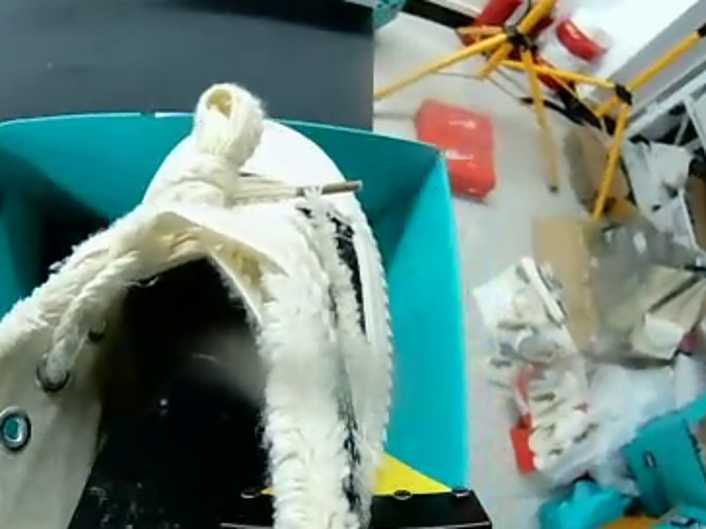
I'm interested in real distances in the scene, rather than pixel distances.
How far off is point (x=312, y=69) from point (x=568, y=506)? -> 131.8 cm
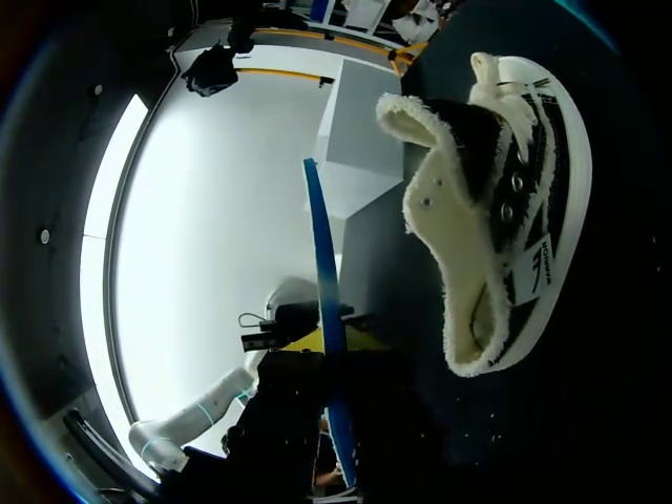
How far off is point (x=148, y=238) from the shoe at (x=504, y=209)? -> 191.5 cm
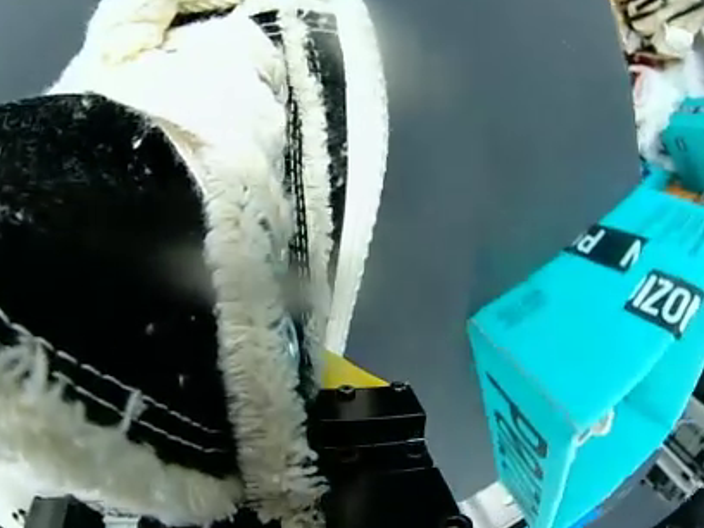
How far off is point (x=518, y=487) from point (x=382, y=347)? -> 31.4 cm
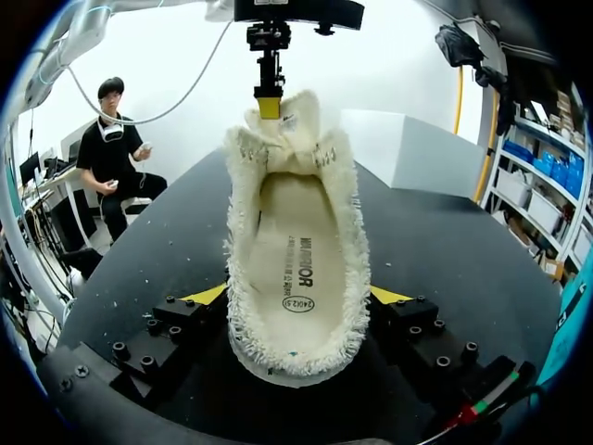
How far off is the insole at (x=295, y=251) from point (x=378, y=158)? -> 33.1 cm
